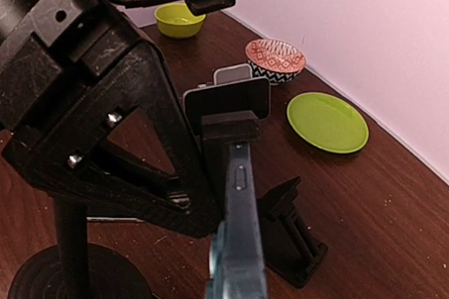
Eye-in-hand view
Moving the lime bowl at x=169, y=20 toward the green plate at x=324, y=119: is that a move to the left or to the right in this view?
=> right
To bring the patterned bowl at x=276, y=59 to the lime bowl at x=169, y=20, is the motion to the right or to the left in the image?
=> left
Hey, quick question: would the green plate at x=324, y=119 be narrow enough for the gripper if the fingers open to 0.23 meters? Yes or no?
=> yes
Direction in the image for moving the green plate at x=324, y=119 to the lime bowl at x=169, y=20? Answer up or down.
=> up
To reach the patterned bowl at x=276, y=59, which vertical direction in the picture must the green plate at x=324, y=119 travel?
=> up
